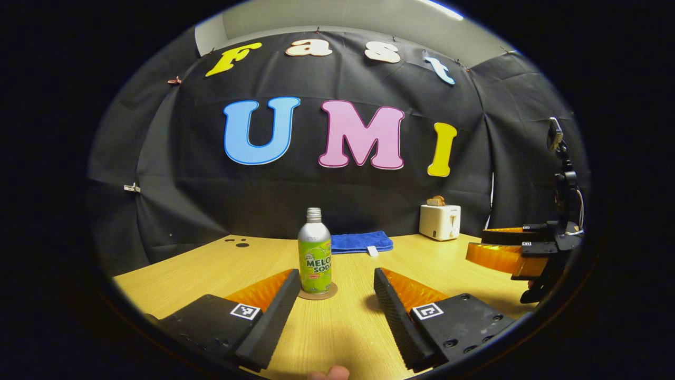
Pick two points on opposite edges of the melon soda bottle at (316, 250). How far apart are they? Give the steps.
Actual size ≈ 5.5 cm
Endpoints: (298, 251), (331, 250)
Size in the image = √((331 - 298)² + (251 - 250)²) = 33 px
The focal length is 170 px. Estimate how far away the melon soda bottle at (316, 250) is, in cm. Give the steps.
Depth = focal length × actual size / size in the image = 170 × 5.5 / 33 = 28.3 cm
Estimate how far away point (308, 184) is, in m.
0.599
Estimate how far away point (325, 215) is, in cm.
63.1
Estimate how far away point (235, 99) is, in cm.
48.8
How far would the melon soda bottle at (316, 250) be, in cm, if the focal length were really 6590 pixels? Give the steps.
Depth = focal length × actual size / size in the image = 6590 × 5.5 / 33 = 1098.3 cm
